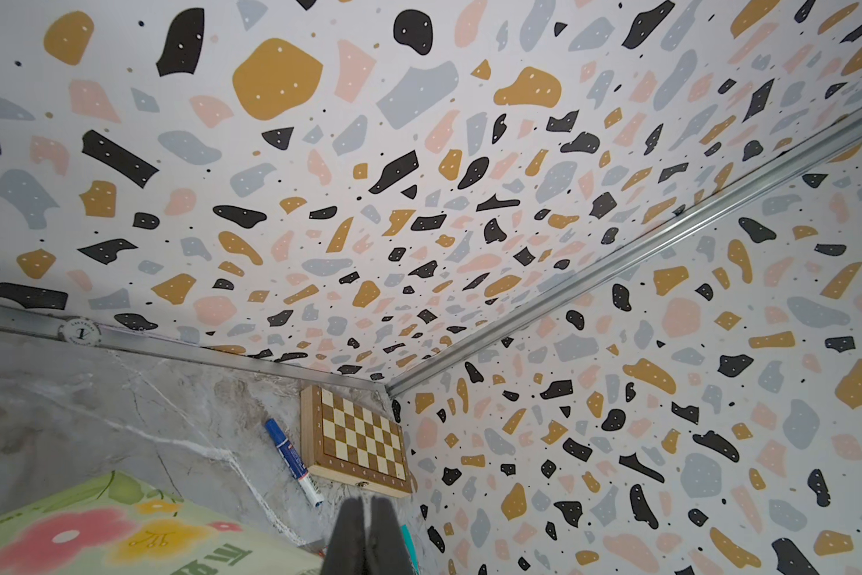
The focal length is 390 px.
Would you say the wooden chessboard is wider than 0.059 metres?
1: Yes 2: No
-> 1
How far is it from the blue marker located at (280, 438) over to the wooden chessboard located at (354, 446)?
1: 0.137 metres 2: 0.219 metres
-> 1
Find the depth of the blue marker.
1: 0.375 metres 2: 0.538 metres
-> 2
